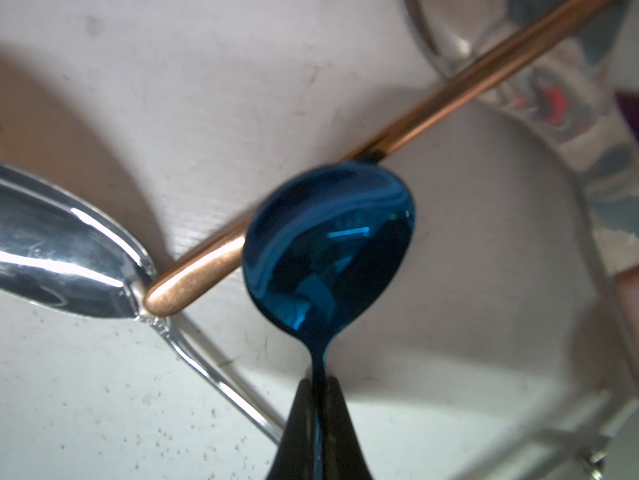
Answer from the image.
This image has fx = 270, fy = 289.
How far away does the spot at (50, 326) sit from the point where this was shot in centimeters?
9.3 centimetres.

Compared with the spot at (179, 228), is the spot at (262, 407) farther from the camera?
Yes.

How far is the spot at (515, 317) from where the picture was taken in centimeters?
7.7 centimetres.

So how far away from us is the spot at (8, 144) in this picture in centimeters?
6.9 centimetres.

